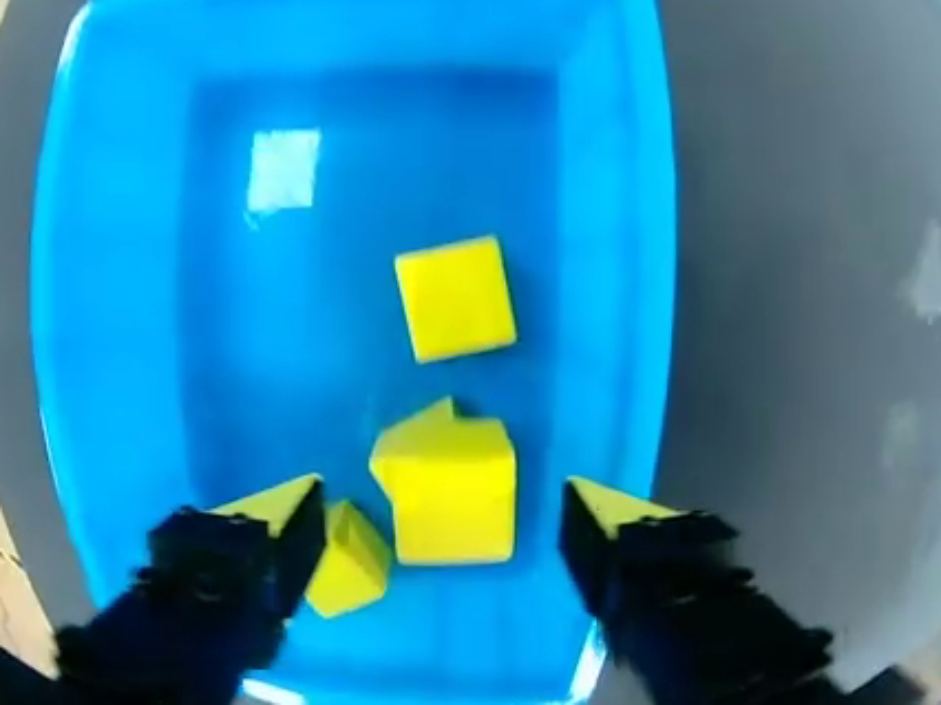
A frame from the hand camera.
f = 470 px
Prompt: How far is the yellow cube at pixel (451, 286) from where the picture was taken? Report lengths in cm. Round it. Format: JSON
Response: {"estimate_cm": 15}

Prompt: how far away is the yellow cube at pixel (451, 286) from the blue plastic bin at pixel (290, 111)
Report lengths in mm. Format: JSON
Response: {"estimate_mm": 92}

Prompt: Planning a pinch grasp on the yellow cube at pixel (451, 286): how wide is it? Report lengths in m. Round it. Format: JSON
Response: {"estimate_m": 0.03}

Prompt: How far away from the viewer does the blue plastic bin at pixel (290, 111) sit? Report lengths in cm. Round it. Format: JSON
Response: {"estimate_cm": 16}

